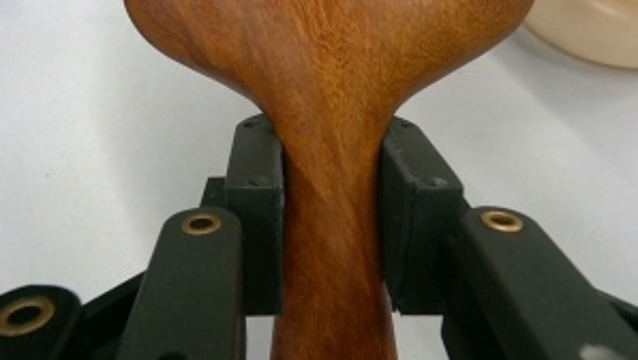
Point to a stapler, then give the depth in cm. I don't see a stapler.
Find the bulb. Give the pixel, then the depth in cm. No bulb in view, so I can't say.
